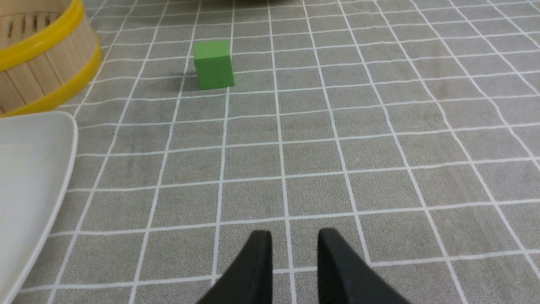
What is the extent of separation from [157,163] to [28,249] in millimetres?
103

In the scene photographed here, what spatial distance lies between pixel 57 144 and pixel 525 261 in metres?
0.341

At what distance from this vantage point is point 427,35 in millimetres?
423

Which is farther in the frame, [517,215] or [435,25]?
[435,25]

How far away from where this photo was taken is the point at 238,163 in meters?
0.300

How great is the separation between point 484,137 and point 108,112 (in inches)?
12.82

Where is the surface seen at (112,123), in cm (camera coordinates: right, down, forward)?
(-14.8, -3.2, 34.4)

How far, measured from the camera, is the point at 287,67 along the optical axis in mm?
394

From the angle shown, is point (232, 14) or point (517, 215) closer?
point (517, 215)

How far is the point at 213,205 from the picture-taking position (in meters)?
0.271

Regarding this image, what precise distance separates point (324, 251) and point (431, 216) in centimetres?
17.8

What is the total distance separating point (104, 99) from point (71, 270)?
0.186 meters

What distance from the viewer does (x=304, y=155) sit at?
0.991 ft

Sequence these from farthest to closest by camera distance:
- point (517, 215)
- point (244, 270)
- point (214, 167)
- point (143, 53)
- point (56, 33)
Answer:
1. point (143, 53)
2. point (56, 33)
3. point (214, 167)
4. point (517, 215)
5. point (244, 270)

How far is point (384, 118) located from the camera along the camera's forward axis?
12.90 inches

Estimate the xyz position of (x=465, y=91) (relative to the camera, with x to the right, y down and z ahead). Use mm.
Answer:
(170, -61, 347)

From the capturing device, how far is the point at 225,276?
8.7 centimetres

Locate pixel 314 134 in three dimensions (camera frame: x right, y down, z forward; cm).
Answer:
(3.1, -2.0, 31.9)

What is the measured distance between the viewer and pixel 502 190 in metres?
0.266

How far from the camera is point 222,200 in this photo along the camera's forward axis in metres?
0.275

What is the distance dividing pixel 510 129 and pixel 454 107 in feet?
0.152

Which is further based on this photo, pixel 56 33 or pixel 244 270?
pixel 56 33

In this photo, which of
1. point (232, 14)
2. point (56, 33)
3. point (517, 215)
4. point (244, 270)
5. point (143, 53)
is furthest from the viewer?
point (232, 14)
